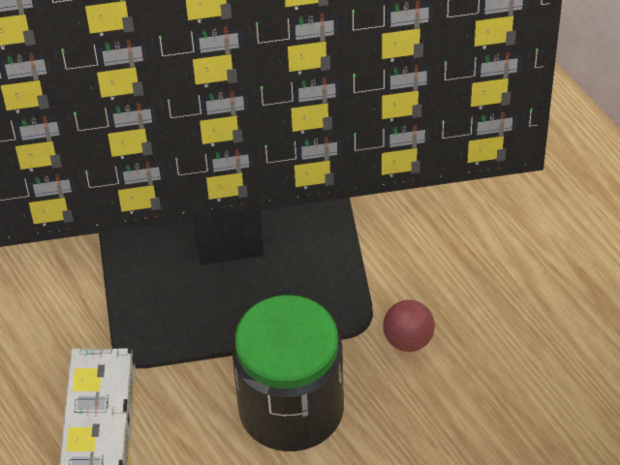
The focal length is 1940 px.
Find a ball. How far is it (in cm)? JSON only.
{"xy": [409, 325], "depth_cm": 157.7}
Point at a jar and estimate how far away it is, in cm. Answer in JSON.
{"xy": [289, 373], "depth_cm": 147.1}
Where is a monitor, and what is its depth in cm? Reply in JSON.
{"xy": [252, 141], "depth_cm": 151.7}
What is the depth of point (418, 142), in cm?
155.1
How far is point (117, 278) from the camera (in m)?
1.649
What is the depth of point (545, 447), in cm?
155.1
